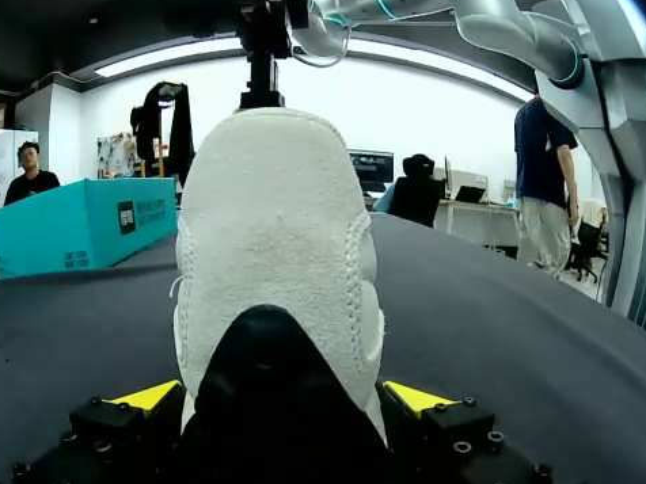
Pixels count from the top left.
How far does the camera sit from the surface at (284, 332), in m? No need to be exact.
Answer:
About 0.07 meters.
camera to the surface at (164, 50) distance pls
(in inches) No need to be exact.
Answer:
About 87 inches.
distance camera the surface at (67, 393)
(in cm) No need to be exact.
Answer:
About 10 centimeters.
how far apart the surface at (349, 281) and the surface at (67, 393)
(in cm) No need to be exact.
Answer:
About 17 centimeters.
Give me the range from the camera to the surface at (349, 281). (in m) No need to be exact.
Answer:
About 0.07 meters.
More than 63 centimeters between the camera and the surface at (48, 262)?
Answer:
Nope.
